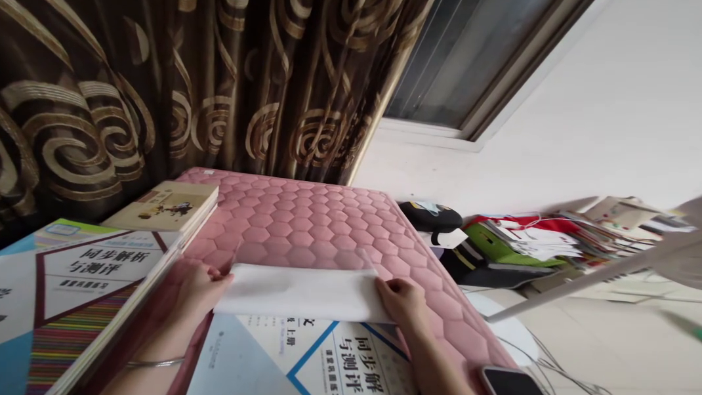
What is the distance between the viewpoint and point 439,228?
1130mm

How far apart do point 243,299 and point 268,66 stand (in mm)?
755

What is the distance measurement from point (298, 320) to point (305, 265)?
0.13m

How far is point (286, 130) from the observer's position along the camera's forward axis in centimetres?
68.1

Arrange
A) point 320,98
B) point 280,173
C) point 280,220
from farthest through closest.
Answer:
1. point 280,173
2. point 320,98
3. point 280,220

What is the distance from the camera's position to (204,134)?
578 millimetres

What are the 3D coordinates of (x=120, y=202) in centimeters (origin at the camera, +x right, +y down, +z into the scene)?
(-52.1, 2.0, 35.9)

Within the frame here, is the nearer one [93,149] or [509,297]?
[93,149]

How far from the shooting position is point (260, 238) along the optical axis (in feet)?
1.57

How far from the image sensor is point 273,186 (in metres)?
0.71

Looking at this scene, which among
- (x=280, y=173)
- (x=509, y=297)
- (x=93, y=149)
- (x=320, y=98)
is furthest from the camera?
(x=509, y=297)

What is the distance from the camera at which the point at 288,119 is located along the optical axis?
655 millimetres

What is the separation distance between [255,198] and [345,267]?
1.247 ft

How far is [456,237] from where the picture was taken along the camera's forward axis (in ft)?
4.03

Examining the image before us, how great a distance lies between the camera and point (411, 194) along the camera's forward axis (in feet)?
4.01

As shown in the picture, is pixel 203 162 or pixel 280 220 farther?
pixel 203 162

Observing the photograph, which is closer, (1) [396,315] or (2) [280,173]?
(1) [396,315]

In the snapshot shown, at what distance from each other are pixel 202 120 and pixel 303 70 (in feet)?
1.21

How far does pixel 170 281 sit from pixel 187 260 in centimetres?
5.4

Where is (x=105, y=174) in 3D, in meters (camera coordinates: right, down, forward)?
(-0.454, -0.055, 0.282)

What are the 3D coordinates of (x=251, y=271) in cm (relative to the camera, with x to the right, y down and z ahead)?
(-19.2, 18.9, 37.5)

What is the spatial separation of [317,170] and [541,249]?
1.29 metres

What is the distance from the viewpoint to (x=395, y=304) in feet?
1.26
